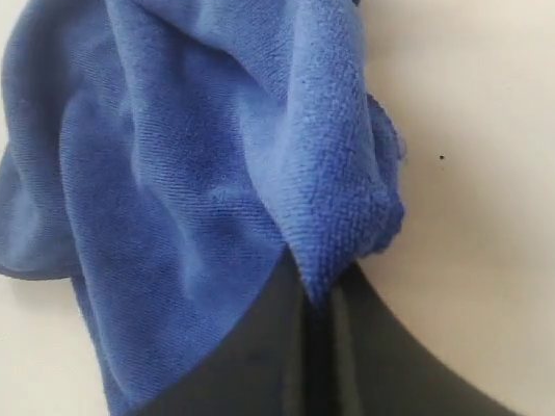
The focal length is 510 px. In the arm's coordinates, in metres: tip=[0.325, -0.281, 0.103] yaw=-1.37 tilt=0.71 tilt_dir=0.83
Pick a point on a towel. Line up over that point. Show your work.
Towel: pixel (187, 156)
Going straight down, the gripper lands at: (406, 268)
Offset right in the picture ≈ -0.061 m
Offset up in the picture ≈ 0.037 m
Picture right, in the arm's axes = (cos(yaw), sin(yaw)) = (cos(-1.37), sin(-1.37)) = (0.199, -0.980)
Picture up, in the arm's axes = (-sin(yaw), cos(yaw)) = (0.980, 0.199)
Move = offset right × picture right + offset up × picture up = -0.061 × (0.199, -0.980) + 0.037 × (0.980, 0.199) = (0.024, 0.067) m
New position = tip + move = (0.325, -0.281) + (0.024, 0.067) = (0.349, -0.214) m
Length of the move = √(0.024² + 0.067²) = 0.071 m
Lined up already (within 0.02 m)? 0.071 ≥ 0.02, so no
